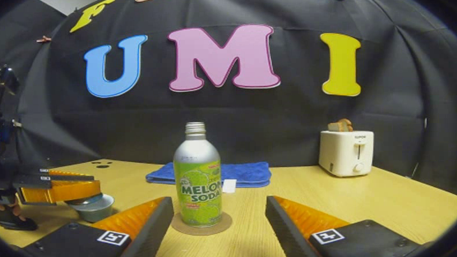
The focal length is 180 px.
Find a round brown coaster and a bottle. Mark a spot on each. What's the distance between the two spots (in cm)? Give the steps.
Round brown coaster: at (190, 230), depth ≈ 24.4 cm
Bottle: at (198, 181), depth ≈ 23.9 cm
Offset across the image ≈ 9.8 cm
Depth offset = 24.4 − 23.9 = 0.5 cm
Distance = √(offset across the image² + depth offset²) = √(9.8² + 0.5²) = 9.8 cm
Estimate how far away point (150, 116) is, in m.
0.636
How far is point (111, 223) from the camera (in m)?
0.094
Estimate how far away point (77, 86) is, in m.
0.555
